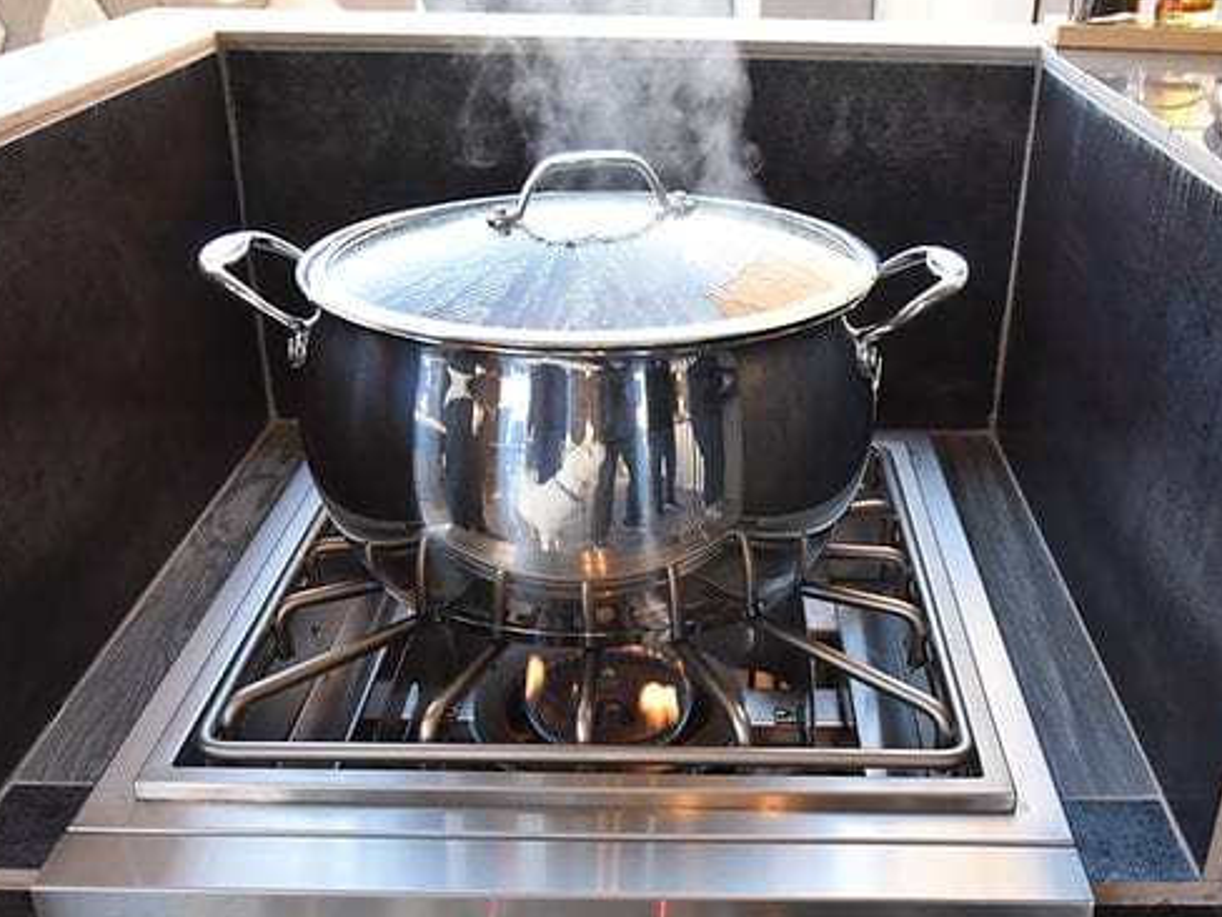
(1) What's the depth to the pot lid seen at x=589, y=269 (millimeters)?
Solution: 874
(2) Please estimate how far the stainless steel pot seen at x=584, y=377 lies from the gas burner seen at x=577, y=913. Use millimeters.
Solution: 241
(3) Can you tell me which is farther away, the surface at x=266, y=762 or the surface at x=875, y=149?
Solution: surface at x=875, y=149
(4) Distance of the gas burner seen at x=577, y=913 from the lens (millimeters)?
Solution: 808
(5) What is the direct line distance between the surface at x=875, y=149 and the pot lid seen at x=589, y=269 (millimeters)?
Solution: 406
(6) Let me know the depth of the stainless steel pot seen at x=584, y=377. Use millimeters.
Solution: 801
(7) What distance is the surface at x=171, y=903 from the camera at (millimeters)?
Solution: 807
